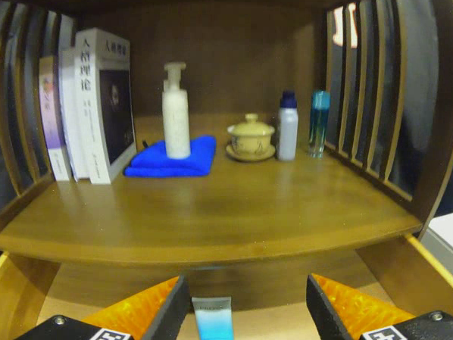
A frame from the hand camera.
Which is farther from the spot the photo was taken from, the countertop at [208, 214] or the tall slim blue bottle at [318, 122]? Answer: tall slim blue bottle
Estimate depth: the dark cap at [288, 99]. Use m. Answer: 0.399
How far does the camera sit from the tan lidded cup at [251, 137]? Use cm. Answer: 40.2
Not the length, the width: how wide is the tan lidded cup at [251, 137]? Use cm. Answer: 7.8
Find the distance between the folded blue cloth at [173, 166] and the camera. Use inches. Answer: 14.7
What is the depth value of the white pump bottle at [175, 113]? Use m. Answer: 0.379
